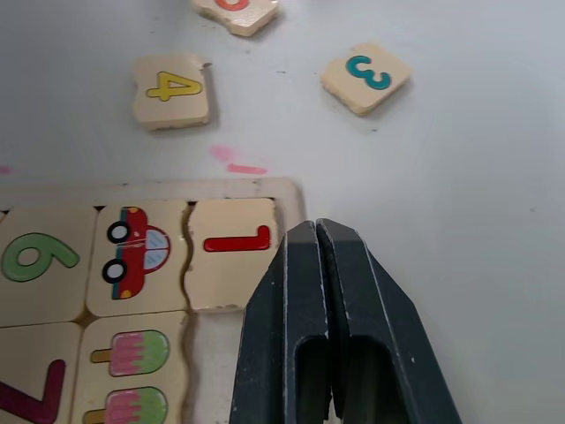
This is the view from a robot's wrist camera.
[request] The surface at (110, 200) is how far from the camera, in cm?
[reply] 11.3
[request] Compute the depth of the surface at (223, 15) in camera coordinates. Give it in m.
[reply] 0.155
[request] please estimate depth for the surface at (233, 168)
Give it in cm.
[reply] 12.5
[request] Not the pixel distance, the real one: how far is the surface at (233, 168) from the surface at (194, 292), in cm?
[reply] 4.7
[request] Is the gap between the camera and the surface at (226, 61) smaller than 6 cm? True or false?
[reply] false
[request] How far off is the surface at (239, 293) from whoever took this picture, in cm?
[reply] 10.1
